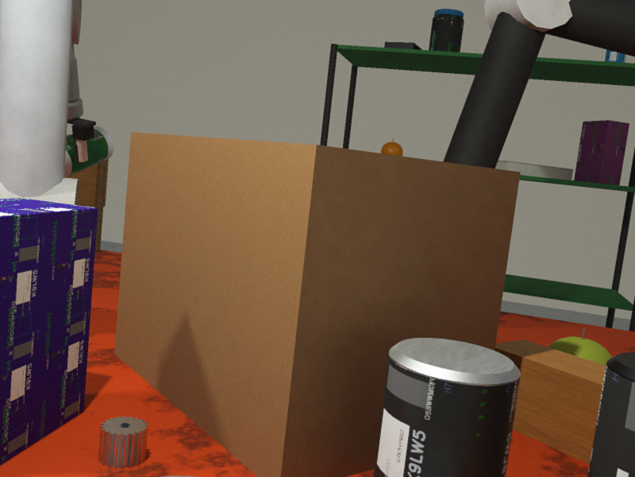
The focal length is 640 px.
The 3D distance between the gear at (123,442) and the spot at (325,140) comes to 136.3 centimetres.
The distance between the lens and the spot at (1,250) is 37.9 centimetres.
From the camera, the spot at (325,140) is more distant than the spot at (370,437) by 126.4 centimetres.
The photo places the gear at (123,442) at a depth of 41.5 centimetres.
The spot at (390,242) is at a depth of 43.0 centimetres.
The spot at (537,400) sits 54.0 centimetres from the camera.
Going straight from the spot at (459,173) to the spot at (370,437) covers 19.7 centimetres.
